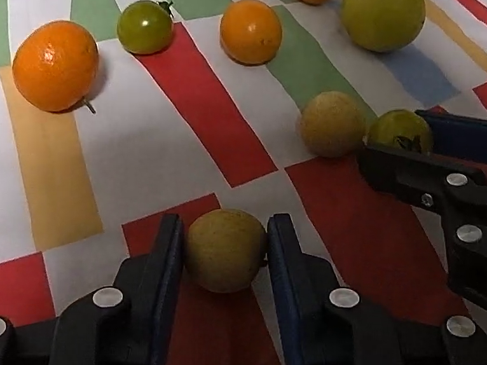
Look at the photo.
**Would the small round tan-yellow fruit at (225, 250) need a longer hook than the dark green tomato at (145, 26) to pull it in to the camera?**
no

**If this scene were split into depth-ordered layers for compositing, would the layer for the dark green tomato at (145, 26) sit below the layer for the small round tan-yellow fruit at (225, 250)?**
yes

**To slide the big yellow-green citrus at (384, 10) away from the small round tan-yellow fruit at (225, 250), which way do I push it, right or left, from the camera's view?**
right

**For someone facing the lens head-on, which arm, right or left, would have to reach across their body to touch the big yellow-green citrus at (384, 10)?**
right

**In the picture, if the dark green tomato at (145, 26) slid a little to the right, would the sideways gap between the dark green tomato at (145, 26) and the small round tan-yellow fruit at (225, 250) widen?**
no

